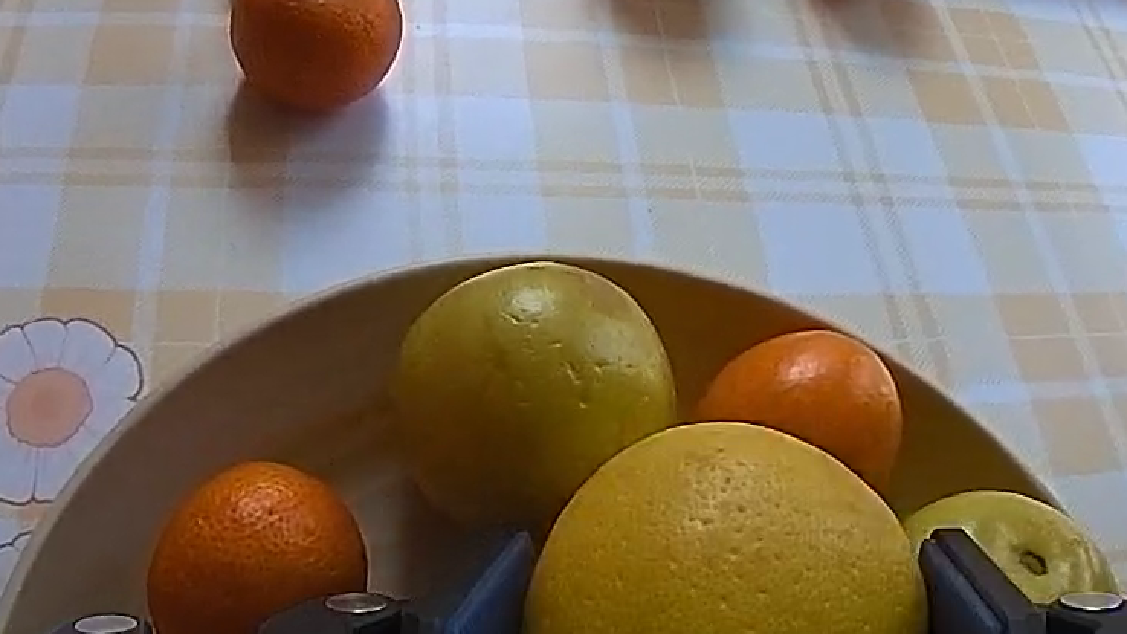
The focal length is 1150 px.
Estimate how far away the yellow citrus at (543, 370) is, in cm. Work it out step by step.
Actual size ~ 4.6 cm
Endpoints: (411, 477), (633, 298)
Apparent size = sqrt((633 - 411)**2 + (477 - 298)**2) = 285 px
Distance = focal length * actual size / apparent size = 1150 * 4.6 / 285 = 18.6 cm
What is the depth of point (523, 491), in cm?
17.1
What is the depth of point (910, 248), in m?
0.271
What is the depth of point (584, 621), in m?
0.117
